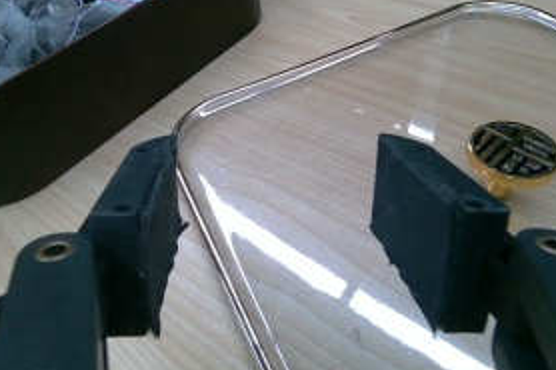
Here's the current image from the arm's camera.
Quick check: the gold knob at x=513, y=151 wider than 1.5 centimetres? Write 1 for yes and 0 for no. 1
